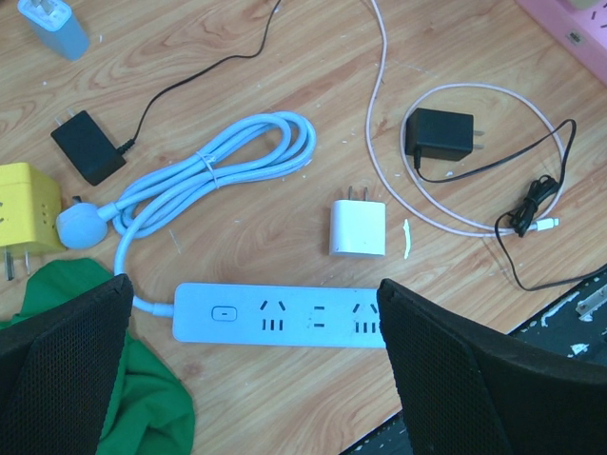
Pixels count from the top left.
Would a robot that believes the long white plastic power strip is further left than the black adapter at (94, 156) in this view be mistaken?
Yes.
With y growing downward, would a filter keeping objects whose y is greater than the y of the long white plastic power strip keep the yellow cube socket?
No.
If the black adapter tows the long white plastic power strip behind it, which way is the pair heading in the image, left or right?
Left.
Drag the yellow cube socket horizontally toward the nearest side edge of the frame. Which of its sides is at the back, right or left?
Right.
